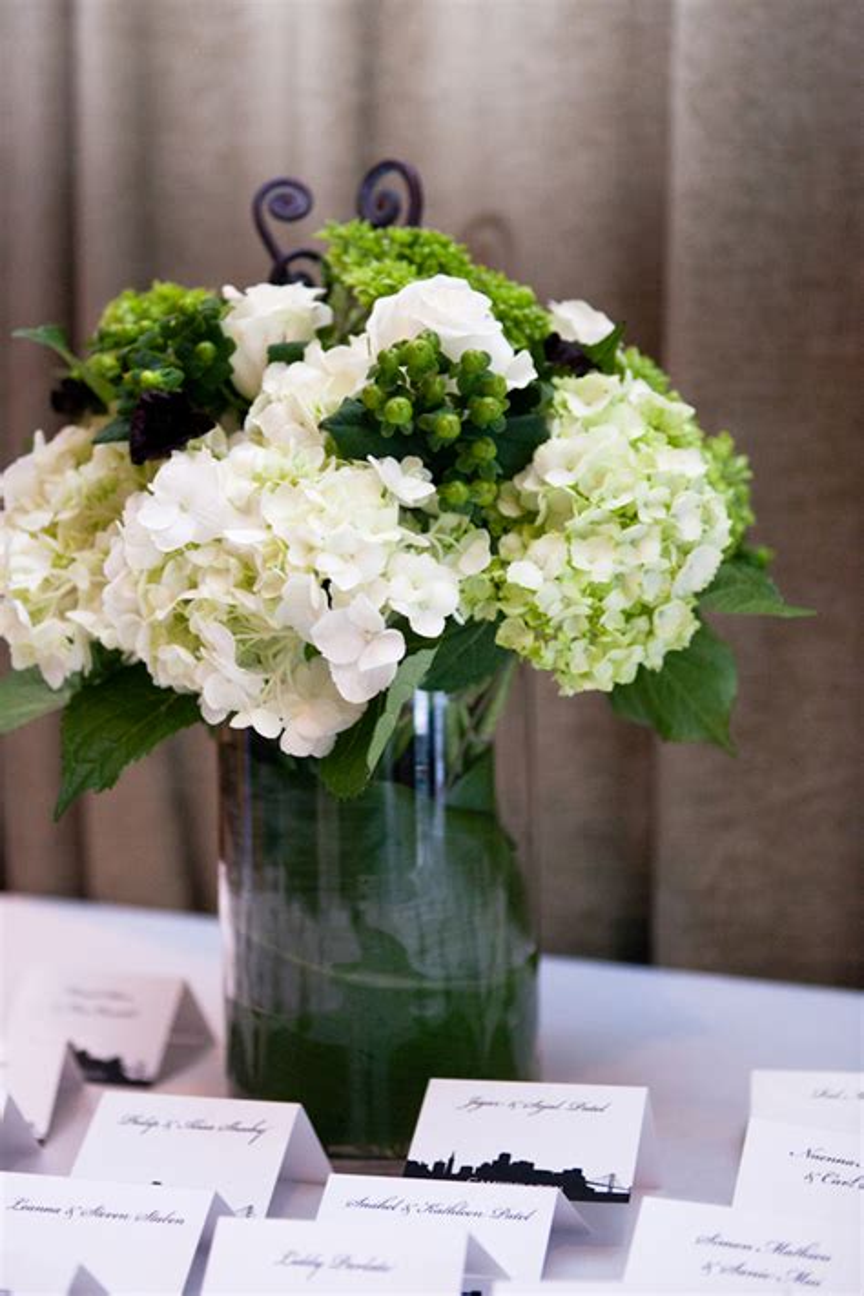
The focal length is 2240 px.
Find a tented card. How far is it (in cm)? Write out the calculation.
Pixel: (462, 1203)
Edges: (325, 1189), (584, 1229)
Size in pixels = √((584 − 325)² + (1229 − 1189)²) = 262 px
Actual size ≈ 9.5 cm
Distance = focal length × actual size ÷ size in pixels = 2240 × 9.5 ÷ 262 = 81.2 cm
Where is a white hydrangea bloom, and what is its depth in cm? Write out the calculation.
Pixel: (279, 582)
Edges: (108, 586), (487, 560)
Size in pixels = √((487 − 108)² + (586 − 560)²) = 380 px
Actual size ≈ 13.7 cm
Distance = focal length × actual size ÷ size in pixels = 2240 × 13.7 ÷ 380 = 80.8 cm
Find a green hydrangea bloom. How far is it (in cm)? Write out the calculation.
Pixel: (423, 261)
Edges: (321, 236), (547, 314)
Size in pixels = √((547 − 321)² + (314 − 236)²) = 239 px
Actual size ≈ 9.4 cm
Distance = focal length × actual size ÷ size in pixels = 2240 × 9.4 ÷ 239 = 88.1 cm
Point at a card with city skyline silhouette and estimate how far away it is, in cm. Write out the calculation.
Pixel: (538, 1138)
Edges: (416, 1127), (653, 1149)
Size in pixels = √((653 − 416)² + (1149 − 1127)²) = 238 px
Actual size ≈ 9.1 cm
Distance = focal length × actual size ÷ size in pixels = 2240 × 9.1 ÷ 238 = 85.6 cm
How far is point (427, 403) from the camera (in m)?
0.820
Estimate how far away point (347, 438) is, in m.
0.820
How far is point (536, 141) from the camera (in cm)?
117.8
